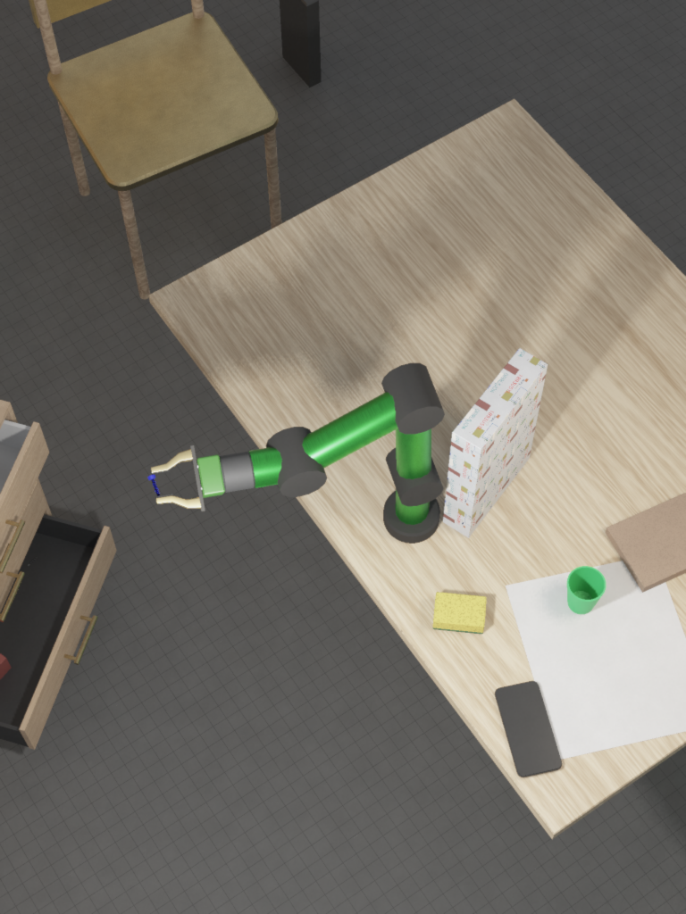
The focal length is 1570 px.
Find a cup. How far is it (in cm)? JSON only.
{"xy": [584, 589], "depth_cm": 269.5}
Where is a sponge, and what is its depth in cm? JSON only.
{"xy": [459, 612], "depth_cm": 265.0}
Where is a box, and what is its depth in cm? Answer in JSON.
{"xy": [493, 442], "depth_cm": 252.8}
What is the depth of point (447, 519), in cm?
275.4
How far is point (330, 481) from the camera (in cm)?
281.5
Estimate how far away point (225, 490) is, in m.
2.413
